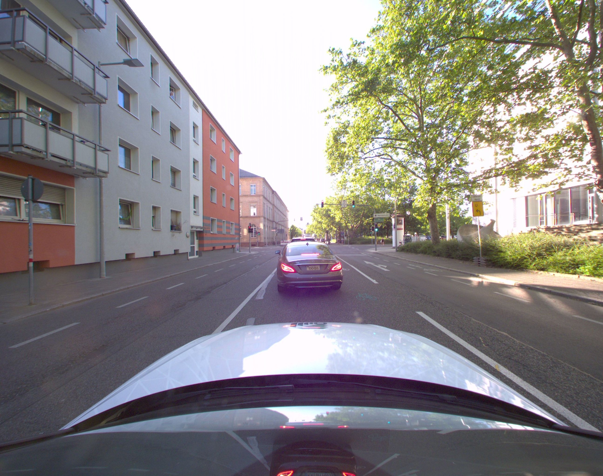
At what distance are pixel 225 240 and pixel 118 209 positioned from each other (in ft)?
42.8

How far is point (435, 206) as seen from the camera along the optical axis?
19.8 metres

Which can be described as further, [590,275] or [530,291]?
[590,275]

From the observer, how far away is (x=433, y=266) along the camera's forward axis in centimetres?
1222

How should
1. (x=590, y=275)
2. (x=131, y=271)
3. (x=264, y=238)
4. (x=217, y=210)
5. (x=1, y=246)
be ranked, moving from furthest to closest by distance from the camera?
1. (x=264, y=238)
2. (x=217, y=210)
3. (x=131, y=271)
4. (x=590, y=275)
5. (x=1, y=246)

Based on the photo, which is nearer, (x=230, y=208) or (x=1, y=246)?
(x=1, y=246)

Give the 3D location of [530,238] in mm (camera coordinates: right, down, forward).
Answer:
(9765, 91, 9804)

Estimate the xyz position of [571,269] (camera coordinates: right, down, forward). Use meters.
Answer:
(8.95, 1.10, 7.59)

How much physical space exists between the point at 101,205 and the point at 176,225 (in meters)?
5.89

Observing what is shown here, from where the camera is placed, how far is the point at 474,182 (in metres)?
14.8

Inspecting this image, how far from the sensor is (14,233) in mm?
6524

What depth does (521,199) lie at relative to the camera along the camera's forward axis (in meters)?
23.2

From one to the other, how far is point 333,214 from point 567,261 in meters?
49.7

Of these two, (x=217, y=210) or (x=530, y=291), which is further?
(x=217, y=210)

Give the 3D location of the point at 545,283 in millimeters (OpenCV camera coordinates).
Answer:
(7381, 1420, 6931)

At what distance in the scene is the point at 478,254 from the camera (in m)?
11.7

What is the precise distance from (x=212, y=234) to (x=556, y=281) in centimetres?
2063

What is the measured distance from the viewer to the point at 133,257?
435 inches

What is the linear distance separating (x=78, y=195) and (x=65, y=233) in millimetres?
1461

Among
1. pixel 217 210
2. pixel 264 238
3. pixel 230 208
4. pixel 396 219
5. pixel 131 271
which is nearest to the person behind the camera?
pixel 131 271

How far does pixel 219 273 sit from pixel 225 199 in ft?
47.5

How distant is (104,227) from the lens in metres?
9.33

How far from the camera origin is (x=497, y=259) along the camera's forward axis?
33.2 ft
